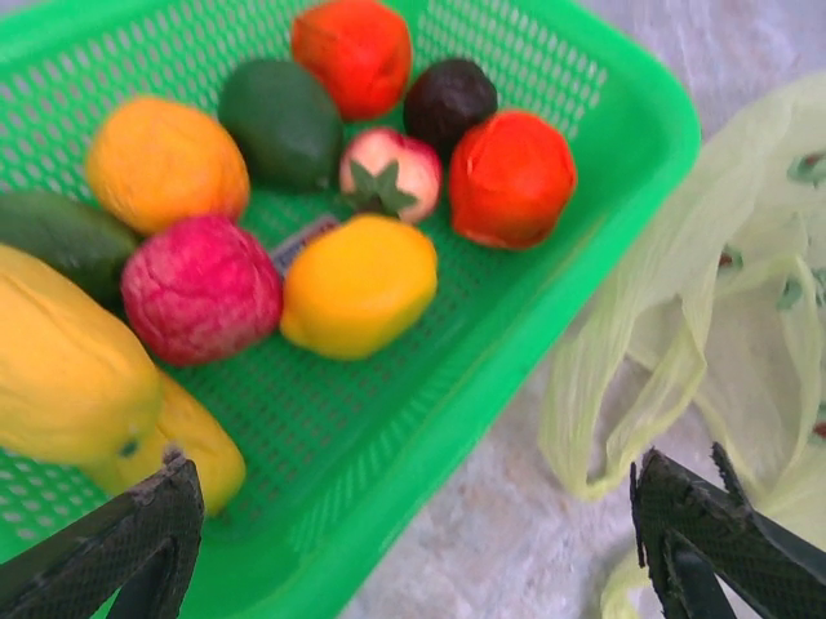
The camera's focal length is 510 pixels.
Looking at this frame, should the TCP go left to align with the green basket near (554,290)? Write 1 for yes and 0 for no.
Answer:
0
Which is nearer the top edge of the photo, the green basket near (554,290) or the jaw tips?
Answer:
The green basket near (554,290)
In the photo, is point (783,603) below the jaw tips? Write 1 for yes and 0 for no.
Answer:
1
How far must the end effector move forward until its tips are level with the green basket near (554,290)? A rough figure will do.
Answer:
Around 5 inches
